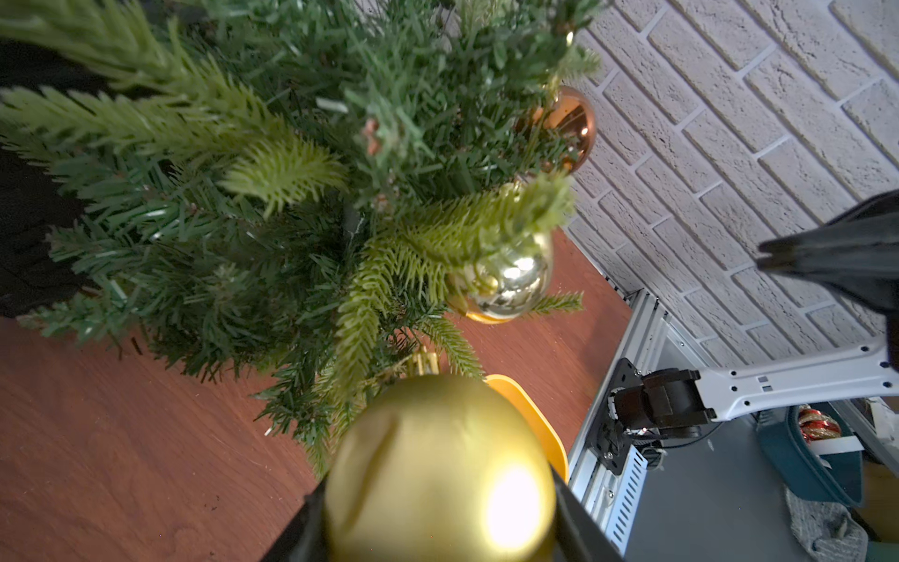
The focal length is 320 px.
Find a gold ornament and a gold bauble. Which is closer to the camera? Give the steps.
Gold ornament: pixel (519, 285), depth ≈ 13.8 cm
Gold bauble: pixel (441, 488), depth ≈ 6.4 cm
Compare the depths: 6.4 < 13.8
Answer: gold bauble
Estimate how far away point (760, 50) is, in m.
0.448
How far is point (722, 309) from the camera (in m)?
0.666
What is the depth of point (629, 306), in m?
0.730
